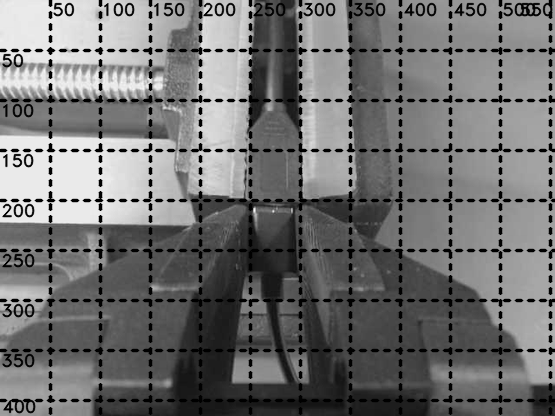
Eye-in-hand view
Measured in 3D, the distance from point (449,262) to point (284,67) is 9 centimetres.
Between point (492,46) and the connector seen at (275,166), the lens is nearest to the connector seen at (275,166).
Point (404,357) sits 7 centimetres from the camera.
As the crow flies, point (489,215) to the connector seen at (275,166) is 10 centimetres.
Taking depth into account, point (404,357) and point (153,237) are 13 centimetres apart.
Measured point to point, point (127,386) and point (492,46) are 24 centimetres apart.
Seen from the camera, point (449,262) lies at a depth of 21 centimetres.
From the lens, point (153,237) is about 19 centimetres away.
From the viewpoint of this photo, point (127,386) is 7 centimetres away.
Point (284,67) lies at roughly 19 centimetres from the camera.
